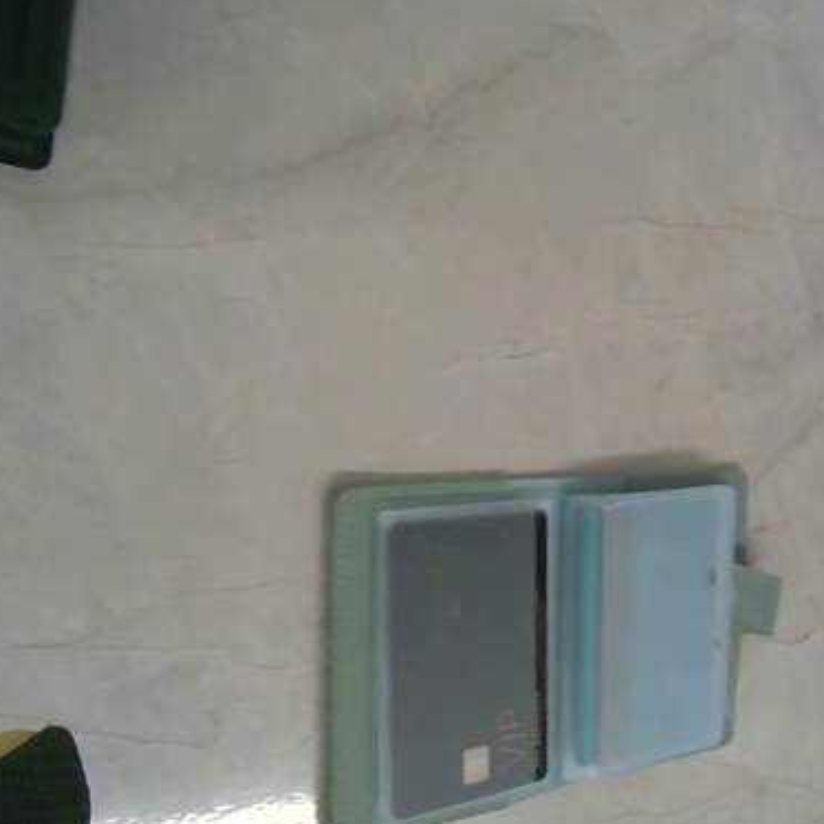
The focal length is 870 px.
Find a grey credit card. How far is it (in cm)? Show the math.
Position in the image: (465, 659)
Endpoints: (462, 512), (462, 803)
Span in the image = 803 − 512 = 291 px
Actual span ≈ 8.8 cm
Depth = focal length × actual span ÷ span in the image = 870 × 8.8 ÷ 291 = 26.3 cm
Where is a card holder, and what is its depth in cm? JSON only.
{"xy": [547, 648], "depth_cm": 27.2}
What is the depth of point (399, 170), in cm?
24.2
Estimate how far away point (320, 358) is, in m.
0.236
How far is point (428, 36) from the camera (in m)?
0.242
